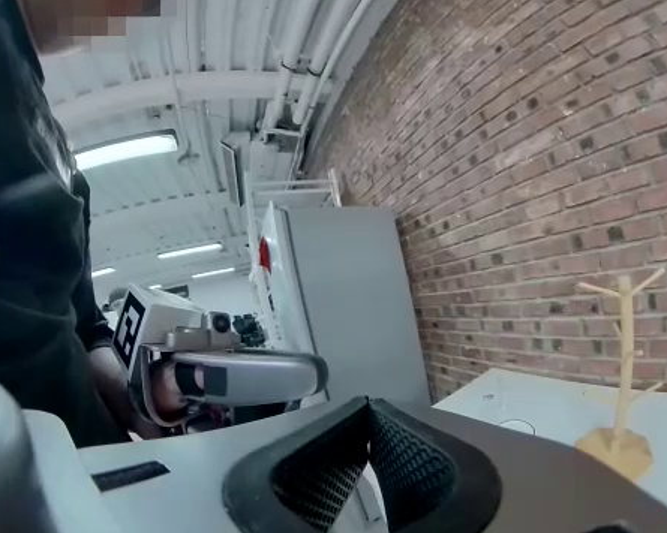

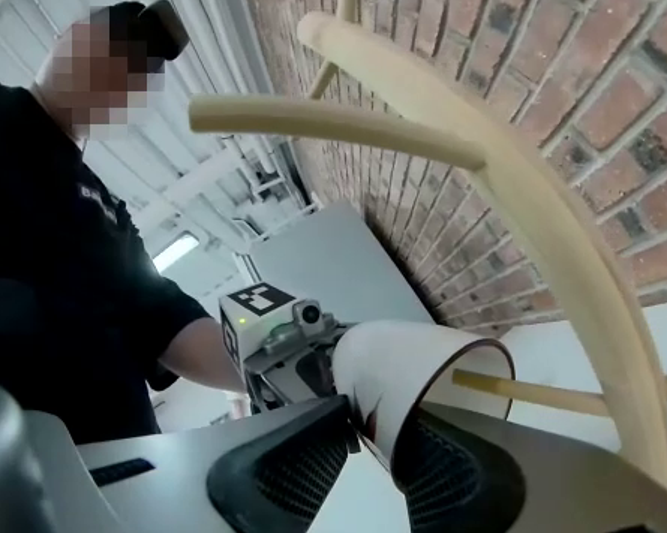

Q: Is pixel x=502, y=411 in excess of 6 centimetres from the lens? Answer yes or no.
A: yes
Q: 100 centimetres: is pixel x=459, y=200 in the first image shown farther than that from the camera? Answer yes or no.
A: no
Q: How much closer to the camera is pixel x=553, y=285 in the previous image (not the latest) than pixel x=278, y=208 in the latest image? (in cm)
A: 199.5
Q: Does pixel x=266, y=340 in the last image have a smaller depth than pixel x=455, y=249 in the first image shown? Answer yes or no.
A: yes
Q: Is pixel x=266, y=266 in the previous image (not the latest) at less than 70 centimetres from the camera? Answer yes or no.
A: no
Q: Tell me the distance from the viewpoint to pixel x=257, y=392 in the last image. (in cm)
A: 17.4
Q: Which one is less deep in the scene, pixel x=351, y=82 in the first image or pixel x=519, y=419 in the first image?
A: pixel x=519, y=419 in the first image
